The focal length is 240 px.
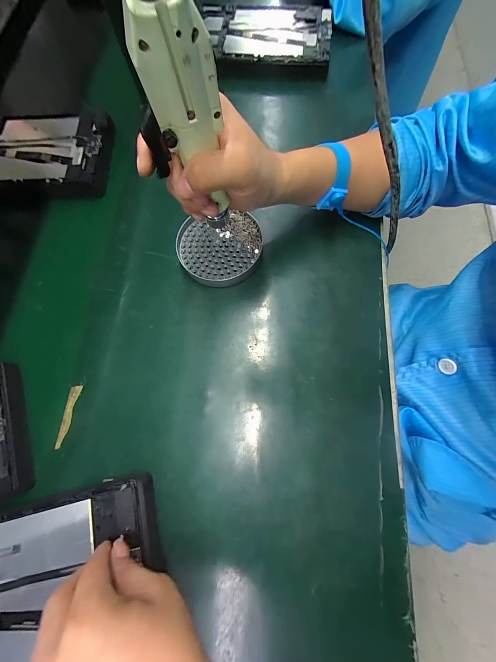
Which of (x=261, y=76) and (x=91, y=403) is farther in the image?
(x=261, y=76)

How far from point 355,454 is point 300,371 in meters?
0.105

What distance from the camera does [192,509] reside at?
251 millimetres

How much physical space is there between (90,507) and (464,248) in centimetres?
148.9

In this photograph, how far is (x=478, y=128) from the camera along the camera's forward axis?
239mm

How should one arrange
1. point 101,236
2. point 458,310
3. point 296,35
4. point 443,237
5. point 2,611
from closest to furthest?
point 2,611 < point 458,310 < point 101,236 < point 296,35 < point 443,237

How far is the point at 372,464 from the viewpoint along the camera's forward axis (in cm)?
25.8

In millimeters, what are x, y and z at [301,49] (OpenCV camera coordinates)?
(88, -463, 393)

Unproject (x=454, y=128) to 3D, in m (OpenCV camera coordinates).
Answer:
(0.218, -0.213, 0.253)

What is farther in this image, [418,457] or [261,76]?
[261,76]

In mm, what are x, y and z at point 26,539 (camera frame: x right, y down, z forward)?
(-215, 202, 232)

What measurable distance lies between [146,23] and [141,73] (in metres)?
0.021

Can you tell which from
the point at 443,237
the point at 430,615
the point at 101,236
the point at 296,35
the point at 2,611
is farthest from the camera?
the point at 443,237

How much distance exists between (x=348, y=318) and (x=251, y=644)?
0.336 metres

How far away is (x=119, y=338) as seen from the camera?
0.306 meters

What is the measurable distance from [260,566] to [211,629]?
2.68 inches

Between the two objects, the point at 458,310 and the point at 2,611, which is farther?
the point at 458,310

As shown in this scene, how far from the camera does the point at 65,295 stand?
0.327 meters

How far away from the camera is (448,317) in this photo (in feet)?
1.043

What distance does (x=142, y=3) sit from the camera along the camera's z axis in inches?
4.11

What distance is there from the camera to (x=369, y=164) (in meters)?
0.278

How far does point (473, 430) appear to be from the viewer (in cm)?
27.7

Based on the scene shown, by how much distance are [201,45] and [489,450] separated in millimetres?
432
